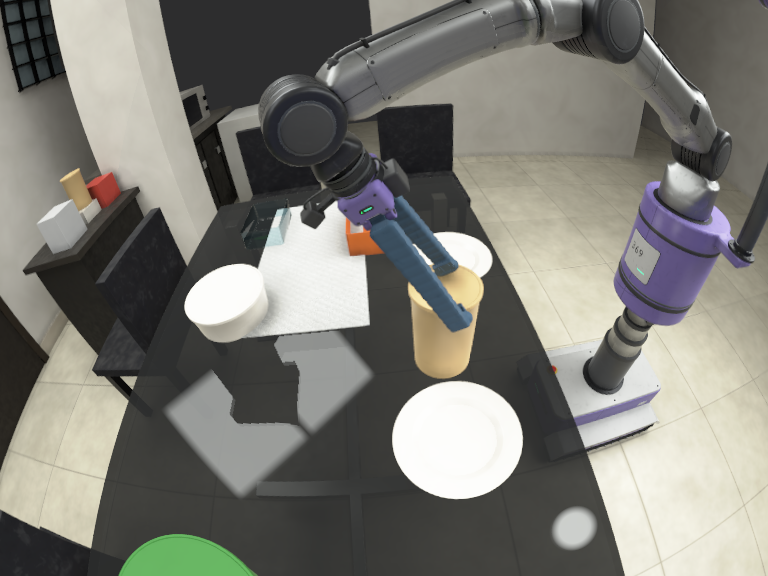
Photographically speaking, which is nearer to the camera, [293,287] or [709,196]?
[709,196]

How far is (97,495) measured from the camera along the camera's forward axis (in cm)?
112.1

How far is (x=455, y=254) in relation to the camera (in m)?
1.079

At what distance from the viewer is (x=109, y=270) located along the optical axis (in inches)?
36.11

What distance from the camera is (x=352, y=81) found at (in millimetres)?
291

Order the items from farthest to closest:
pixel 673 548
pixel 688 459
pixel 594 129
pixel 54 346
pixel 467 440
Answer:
pixel 594 129 → pixel 54 346 → pixel 688 459 → pixel 673 548 → pixel 467 440

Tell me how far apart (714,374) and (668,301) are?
4.292ft

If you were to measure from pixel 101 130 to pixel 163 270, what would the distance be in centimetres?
122.0

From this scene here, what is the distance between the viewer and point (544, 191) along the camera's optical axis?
9.520 ft

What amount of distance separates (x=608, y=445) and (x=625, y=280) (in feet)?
2.738

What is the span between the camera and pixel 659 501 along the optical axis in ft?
3.158

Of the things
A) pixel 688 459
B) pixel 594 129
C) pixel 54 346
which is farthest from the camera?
pixel 594 129

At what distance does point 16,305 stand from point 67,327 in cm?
53.4

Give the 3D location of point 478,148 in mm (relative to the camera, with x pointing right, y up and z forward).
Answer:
(1027, 1517, 3511)

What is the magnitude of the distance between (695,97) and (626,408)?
1238 millimetres

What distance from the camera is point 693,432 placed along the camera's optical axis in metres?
1.139

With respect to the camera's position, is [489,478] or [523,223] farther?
[523,223]

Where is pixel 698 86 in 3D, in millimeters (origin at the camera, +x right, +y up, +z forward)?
(4950, 3171, 3248)

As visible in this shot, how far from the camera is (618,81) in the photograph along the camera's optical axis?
2914 millimetres

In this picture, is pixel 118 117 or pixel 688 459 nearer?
pixel 688 459

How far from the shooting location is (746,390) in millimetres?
1190

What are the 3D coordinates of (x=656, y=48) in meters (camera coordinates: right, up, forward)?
(0.434, 0.382, 0.343)

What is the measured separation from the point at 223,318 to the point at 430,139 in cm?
177.7
